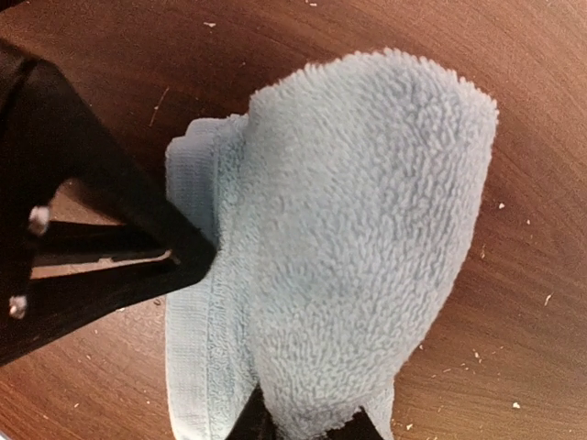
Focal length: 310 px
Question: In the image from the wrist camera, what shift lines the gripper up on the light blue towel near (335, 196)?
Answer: Right by 0.7 centimeters, up by 6.1 centimeters

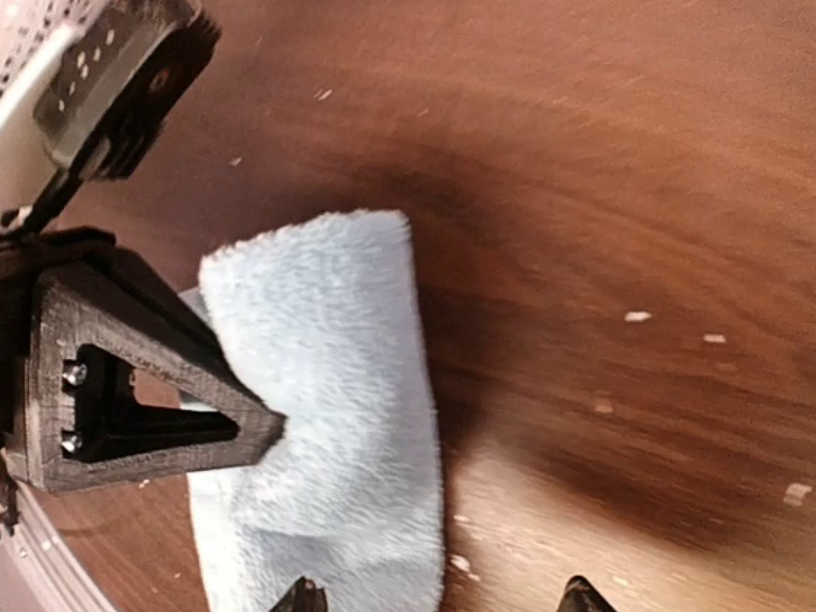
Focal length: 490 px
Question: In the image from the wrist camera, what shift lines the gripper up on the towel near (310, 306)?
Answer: Left by 3.1 centimeters, up by 4.8 centimeters

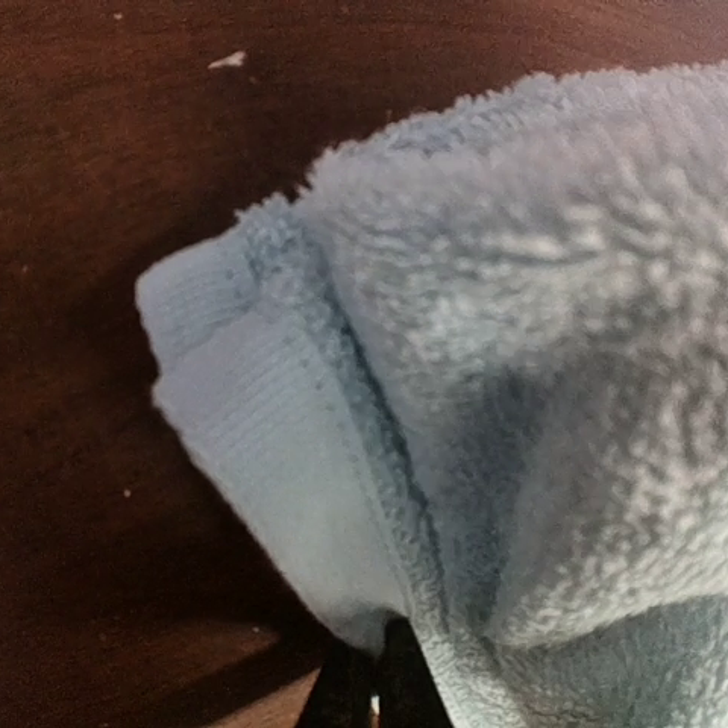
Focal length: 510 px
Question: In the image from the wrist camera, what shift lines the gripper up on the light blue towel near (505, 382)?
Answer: Right by 1.4 centimeters, up by 6.3 centimeters

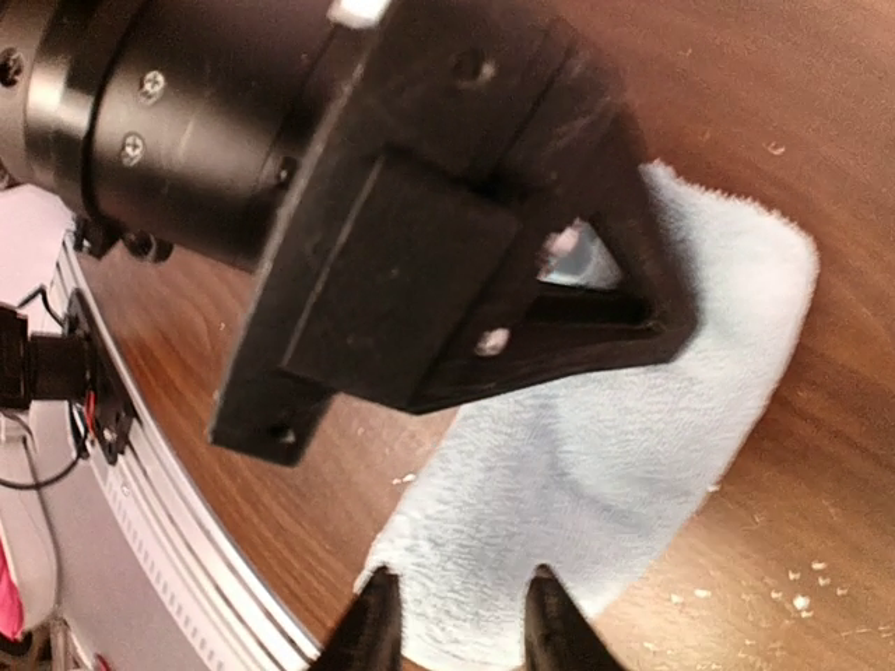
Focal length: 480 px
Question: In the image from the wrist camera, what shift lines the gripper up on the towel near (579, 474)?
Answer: Right by 3.3 centimeters, up by 0.1 centimeters

